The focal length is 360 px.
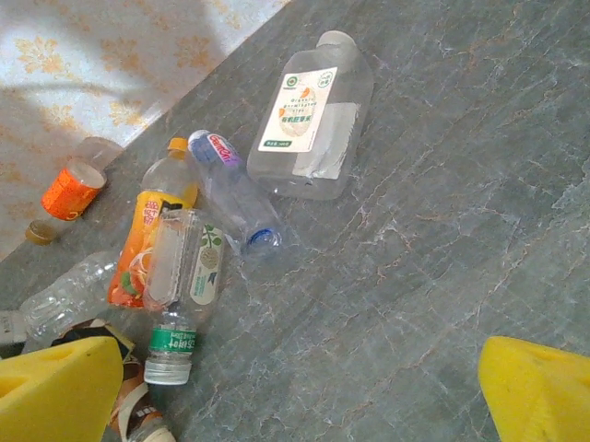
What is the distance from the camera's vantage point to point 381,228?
30.3 centimetres

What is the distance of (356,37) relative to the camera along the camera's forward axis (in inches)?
15.72

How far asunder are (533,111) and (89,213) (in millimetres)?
603

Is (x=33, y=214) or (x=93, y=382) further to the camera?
(x=33, y=214)

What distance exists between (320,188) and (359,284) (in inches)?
3.46

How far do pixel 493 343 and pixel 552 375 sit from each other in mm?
19

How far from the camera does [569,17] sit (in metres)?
0.282

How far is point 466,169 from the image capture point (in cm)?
28.2

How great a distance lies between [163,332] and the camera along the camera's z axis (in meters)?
0.329

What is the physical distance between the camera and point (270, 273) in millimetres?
347

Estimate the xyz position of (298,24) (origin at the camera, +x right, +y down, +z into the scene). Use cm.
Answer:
(-0.1, -25.0, 46.3)

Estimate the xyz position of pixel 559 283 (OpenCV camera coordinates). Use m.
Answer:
(0.165, 0.041, 0.226)

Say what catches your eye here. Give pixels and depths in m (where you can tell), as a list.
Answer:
- flat clear bottle (309, 114)
- blue-capped bottle (231, 197): 0.337 m
- green-label bottle (172, 341): 0.327 m

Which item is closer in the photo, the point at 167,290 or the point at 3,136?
the point at 167,290

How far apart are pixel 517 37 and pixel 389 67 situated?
4.35 inches

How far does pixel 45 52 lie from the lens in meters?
0.454

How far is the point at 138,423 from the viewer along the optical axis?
32.0cm

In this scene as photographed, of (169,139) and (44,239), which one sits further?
(44,239)
